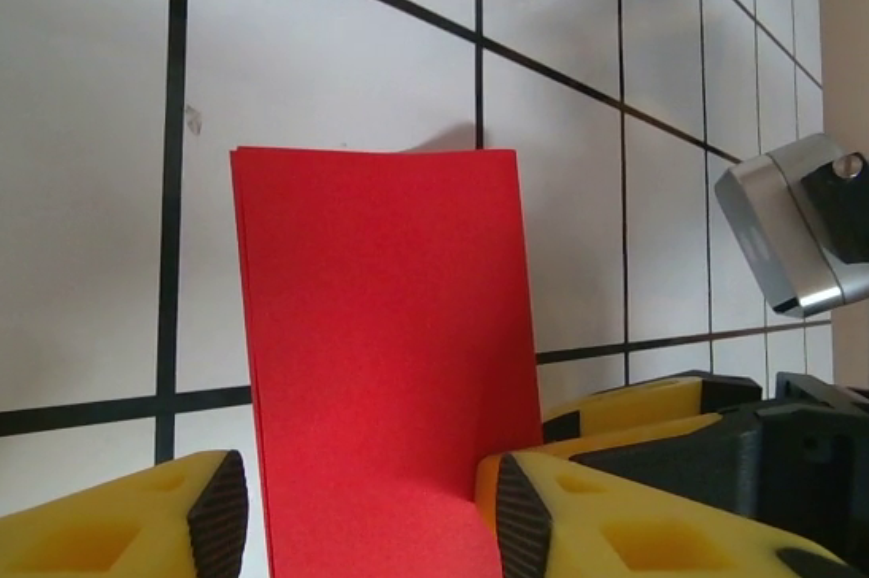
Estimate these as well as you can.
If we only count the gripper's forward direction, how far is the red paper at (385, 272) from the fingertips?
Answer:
I'd say 7.1 cm.
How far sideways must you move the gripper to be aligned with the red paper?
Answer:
From here, 0.4 cm to the right.
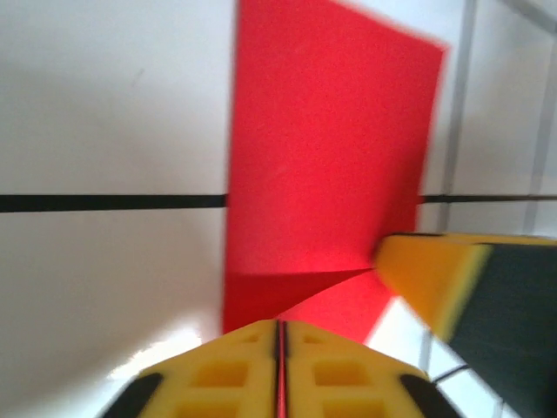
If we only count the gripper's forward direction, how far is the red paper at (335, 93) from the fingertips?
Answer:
I'd say 5.5 cm.
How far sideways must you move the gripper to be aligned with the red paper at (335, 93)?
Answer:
From here, 1.8 cm to the right.
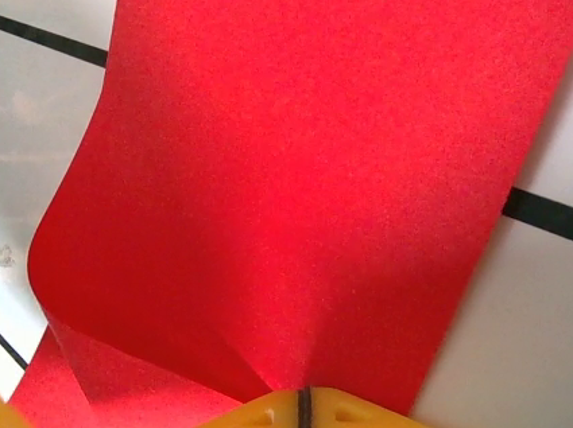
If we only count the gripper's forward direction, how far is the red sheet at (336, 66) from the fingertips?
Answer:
I'd say 1.7 cm.
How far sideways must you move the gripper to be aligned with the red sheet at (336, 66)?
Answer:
From here, 0.4 cm to the right.
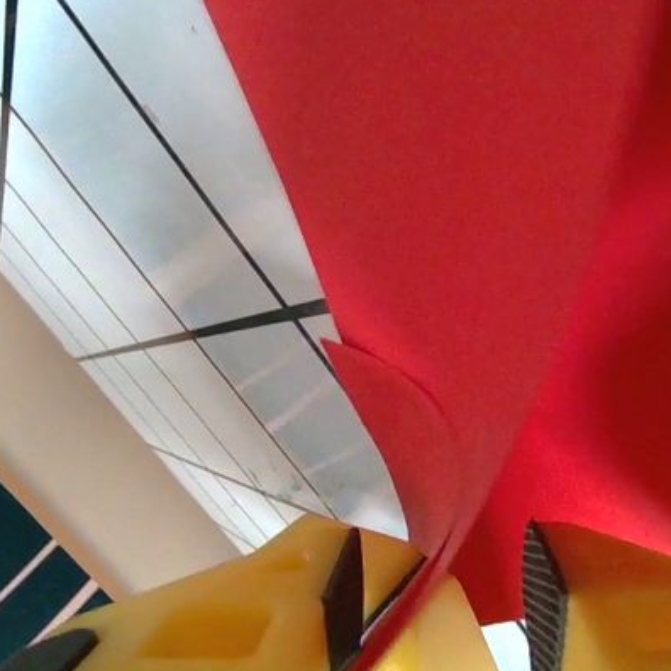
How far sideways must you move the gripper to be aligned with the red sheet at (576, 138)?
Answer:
From here, 1.4 cm to the right.
